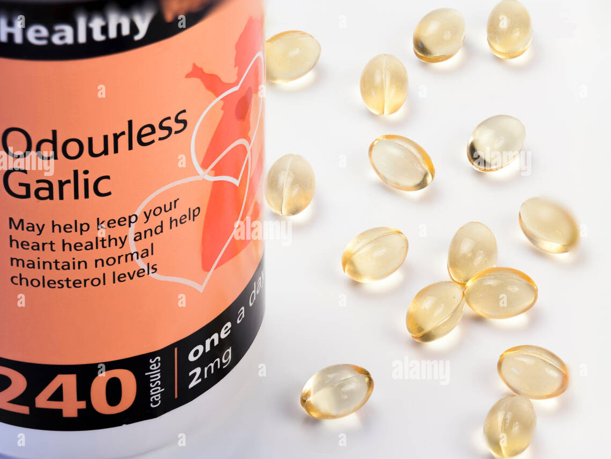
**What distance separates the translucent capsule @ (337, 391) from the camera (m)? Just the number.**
0.244

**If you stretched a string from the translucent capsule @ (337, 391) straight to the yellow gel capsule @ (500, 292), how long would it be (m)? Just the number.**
0.030

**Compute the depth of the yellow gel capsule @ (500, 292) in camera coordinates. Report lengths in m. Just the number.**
0.258

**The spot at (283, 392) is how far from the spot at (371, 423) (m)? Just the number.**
0.013

